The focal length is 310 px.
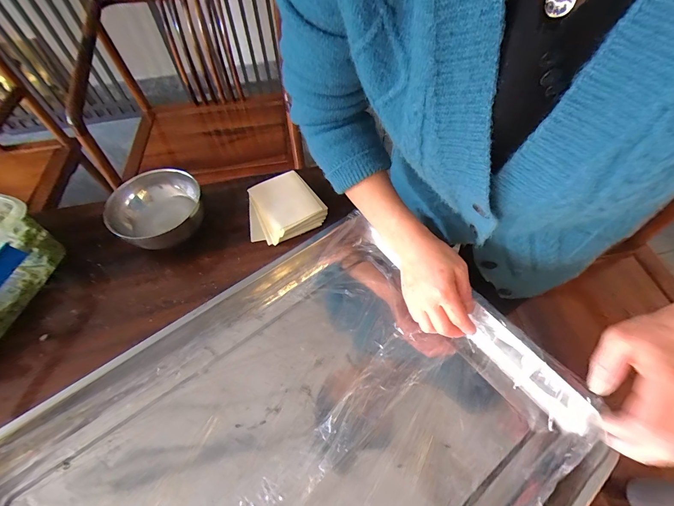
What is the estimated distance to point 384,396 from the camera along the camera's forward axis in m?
0.359

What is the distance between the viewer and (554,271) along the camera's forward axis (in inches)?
17.56

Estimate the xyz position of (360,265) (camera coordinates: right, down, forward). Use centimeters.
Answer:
(3.5, 1.9, 46.7)

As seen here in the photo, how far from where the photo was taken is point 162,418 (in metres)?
0.359

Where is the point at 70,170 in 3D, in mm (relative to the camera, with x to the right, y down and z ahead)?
(-940, -292, 1094)

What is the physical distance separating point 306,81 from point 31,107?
114.5 centimetres

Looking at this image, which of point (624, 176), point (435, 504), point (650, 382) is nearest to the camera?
point (624, 176)

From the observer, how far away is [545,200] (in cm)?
23.6

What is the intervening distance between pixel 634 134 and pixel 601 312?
0.787m

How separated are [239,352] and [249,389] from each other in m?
0.048

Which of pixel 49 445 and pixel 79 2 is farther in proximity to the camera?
pixel 79 2

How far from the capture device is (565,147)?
0.200 metres

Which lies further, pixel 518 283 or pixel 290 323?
pixel 518 283

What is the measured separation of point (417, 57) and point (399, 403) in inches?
13.26

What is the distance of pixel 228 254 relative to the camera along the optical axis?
490mm

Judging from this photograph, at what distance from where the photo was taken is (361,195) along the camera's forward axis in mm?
384

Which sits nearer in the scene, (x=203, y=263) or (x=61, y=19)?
(x=203, y=263)

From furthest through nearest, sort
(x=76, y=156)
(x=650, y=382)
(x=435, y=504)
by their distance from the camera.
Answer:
(x=76, y=156), (x=435, y=504), (x=650, y=382)

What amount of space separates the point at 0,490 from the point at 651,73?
2.081 feet

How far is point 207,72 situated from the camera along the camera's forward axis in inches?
49.67

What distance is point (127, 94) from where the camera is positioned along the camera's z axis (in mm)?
1925

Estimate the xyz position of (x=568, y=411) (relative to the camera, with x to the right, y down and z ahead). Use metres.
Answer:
(0.246, 0.168, 0.330)

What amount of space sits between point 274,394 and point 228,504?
4.30 inches
